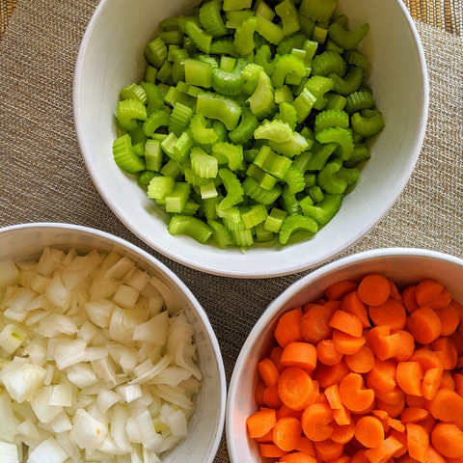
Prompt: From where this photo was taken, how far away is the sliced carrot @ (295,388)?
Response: 34.6 cm

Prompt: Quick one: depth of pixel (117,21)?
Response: 34.7 cm

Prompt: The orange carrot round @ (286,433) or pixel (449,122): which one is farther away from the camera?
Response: pixel (449,122)

